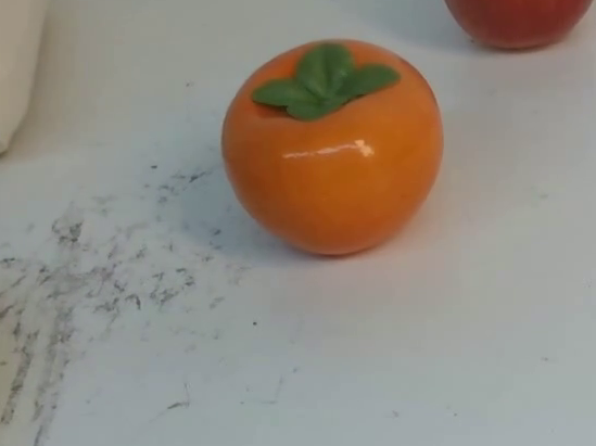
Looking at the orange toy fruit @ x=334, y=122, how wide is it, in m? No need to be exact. I'd put it at 0.08 m.
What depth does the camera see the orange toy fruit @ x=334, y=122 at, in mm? About 343 mm.
